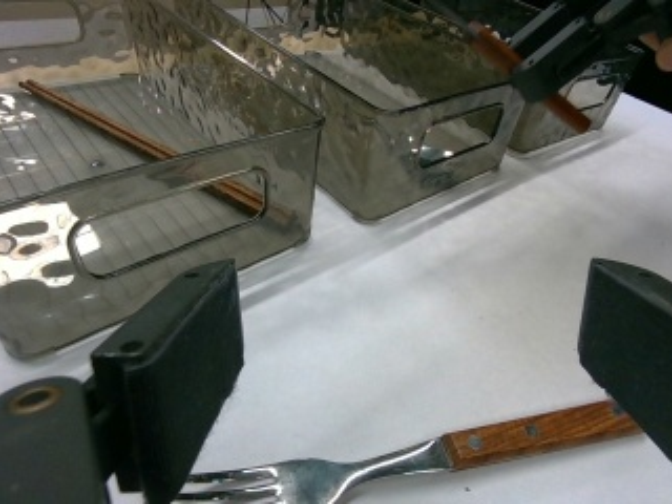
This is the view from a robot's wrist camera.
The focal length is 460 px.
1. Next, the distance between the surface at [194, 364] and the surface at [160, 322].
~0.010 m.
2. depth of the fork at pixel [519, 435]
~0.176 m.
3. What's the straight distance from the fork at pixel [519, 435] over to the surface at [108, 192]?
~0.183 m.
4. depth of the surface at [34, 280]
~0.176 m.
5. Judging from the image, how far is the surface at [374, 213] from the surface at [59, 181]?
~0.189 m.
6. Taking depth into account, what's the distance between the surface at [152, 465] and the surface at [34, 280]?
~0.137 m.
